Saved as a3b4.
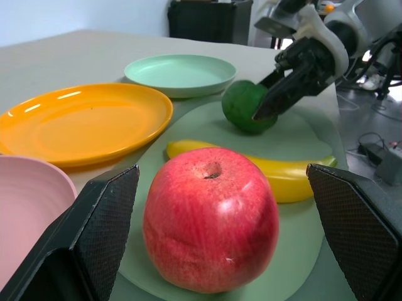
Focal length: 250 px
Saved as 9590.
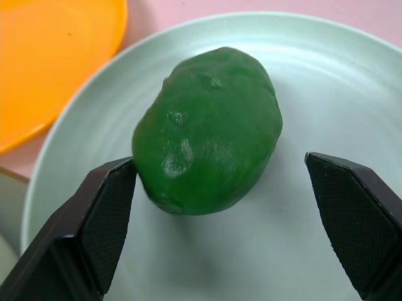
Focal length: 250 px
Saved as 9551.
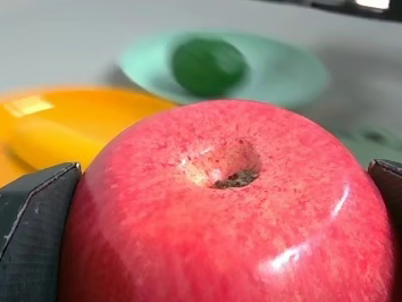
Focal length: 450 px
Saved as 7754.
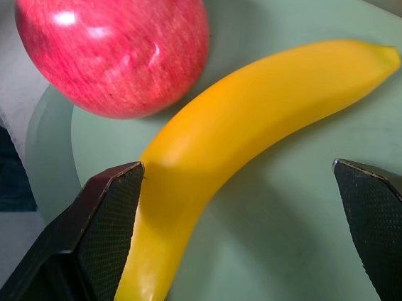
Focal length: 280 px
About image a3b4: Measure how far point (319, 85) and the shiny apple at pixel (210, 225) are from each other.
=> 216 millimetres
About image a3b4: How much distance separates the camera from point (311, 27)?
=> 235 millimetres
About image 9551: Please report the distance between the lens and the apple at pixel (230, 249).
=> 68 millimetres
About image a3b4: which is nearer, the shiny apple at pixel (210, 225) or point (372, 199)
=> point (372, 199)
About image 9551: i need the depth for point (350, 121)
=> 380 millimetres
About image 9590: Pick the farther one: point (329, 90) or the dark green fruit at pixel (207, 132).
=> point (329, 90)
